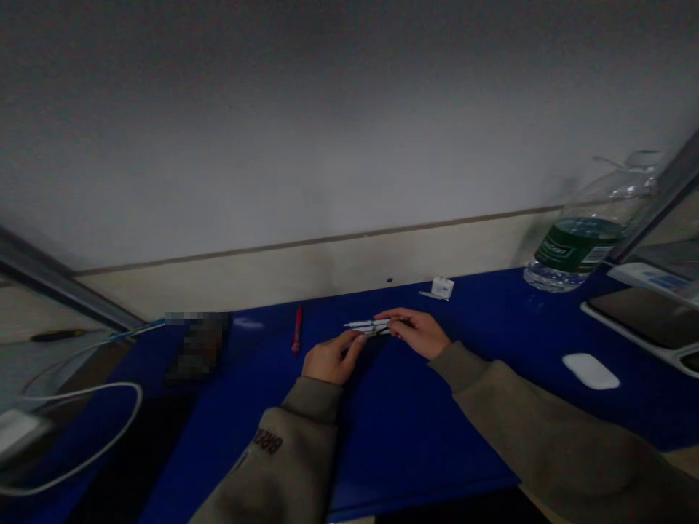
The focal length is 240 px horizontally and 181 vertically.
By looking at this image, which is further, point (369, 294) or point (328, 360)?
point (369, 294)

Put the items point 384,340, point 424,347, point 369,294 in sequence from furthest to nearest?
point 369,294, point 384,340, point 424,347

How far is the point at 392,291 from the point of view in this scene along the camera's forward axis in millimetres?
551

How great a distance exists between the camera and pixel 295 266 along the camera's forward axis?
1.593 feet

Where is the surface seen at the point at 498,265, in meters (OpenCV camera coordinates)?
(0.361, 0.012, 0.545)

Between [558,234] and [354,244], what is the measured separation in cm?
38.8

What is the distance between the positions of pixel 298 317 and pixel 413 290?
270 mm

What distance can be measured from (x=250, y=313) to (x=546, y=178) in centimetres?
69.2

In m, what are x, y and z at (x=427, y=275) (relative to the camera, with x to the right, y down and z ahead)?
(0.184, 0.044, 0.543)

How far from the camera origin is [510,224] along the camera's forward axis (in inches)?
18.42

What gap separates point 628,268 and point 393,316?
544 mm

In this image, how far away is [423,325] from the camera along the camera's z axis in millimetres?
346

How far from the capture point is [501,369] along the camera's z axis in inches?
11.20

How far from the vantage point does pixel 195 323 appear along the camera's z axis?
18.85 inches

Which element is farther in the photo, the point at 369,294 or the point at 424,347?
the point at 369,294

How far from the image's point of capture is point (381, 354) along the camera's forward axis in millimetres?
391

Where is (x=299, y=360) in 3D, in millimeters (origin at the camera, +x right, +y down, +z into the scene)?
(-87, 230, 420)

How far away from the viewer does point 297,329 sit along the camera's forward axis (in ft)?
1.55

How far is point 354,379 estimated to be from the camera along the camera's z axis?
361mm

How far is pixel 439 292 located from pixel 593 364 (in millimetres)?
261

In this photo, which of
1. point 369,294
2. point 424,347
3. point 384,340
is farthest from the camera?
point 369,294

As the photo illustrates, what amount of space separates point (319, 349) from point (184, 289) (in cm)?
36.1
